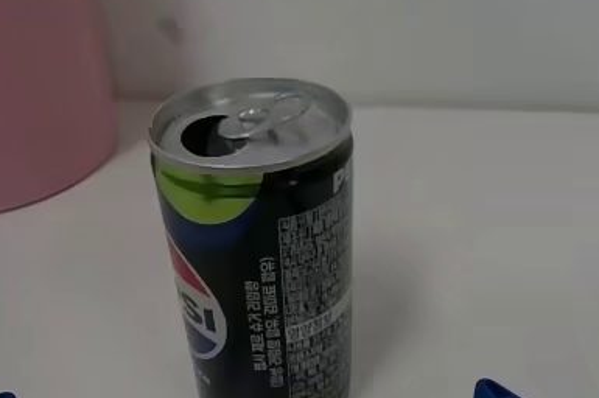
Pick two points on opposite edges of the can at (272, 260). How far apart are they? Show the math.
True size ~ 4.9 cm
Edge pixels: (171, 260), (350, 260)
Size in the image = 350 - 171 = 179 px
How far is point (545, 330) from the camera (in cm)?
22.2
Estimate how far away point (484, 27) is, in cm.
35.3
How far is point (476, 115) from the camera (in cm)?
36.9
